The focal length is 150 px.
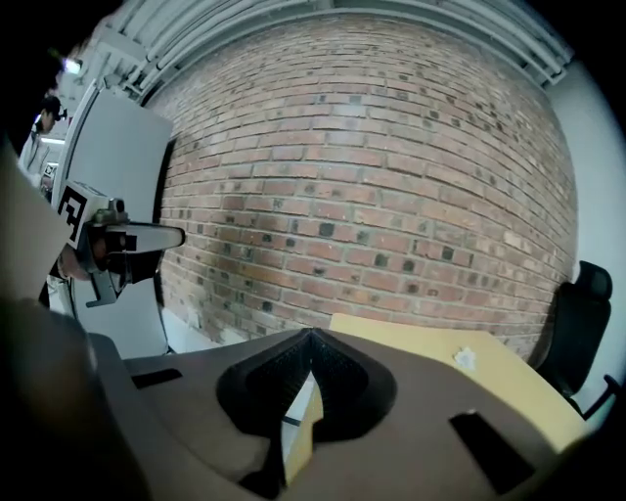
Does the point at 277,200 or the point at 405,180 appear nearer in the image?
the point at 405,180

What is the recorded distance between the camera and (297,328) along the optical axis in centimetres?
49.1

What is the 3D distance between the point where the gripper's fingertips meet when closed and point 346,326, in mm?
323

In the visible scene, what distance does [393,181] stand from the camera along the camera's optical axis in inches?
14.49

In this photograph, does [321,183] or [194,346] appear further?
[194,346]

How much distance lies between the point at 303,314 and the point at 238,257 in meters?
0.313

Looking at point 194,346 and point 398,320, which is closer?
point 398,320

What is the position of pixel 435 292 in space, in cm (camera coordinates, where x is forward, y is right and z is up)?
(37.4, 38.1, -11.5)

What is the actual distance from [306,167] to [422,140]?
1.240 ft

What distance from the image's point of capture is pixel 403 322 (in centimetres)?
40.6

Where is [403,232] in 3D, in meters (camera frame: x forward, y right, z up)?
(0.381, 0.259, 0.064)

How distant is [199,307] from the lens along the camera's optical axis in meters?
0.609

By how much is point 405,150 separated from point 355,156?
0.156 metres

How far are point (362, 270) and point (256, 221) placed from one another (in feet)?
1.238

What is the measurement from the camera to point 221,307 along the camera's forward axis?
1.860 feet

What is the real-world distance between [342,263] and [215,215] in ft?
1.699

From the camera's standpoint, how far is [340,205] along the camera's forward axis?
0.411 m

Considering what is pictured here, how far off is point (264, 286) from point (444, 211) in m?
0.627

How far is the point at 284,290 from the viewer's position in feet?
1.593

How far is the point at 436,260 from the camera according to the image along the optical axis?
365 millimetres

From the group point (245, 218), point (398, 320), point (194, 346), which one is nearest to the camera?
point (398, 320)

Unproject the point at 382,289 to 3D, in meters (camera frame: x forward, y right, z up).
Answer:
(0.412, 0.210, -0.103)

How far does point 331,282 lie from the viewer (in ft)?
1.460

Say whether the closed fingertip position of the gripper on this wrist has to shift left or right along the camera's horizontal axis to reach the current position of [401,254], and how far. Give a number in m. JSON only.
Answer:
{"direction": "right", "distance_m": 0.263}

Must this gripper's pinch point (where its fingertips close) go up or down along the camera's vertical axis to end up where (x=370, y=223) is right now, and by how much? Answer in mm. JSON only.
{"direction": "up", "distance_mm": 142}

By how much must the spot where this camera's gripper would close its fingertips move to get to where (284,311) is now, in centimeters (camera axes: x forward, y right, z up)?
(38.8, -9.3, -14.6)

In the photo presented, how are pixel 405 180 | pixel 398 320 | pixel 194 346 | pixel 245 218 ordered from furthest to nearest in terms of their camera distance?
1. pixel 194 346
2. pixel 245 218
3. pixel 398 320
4. pixel 405 180
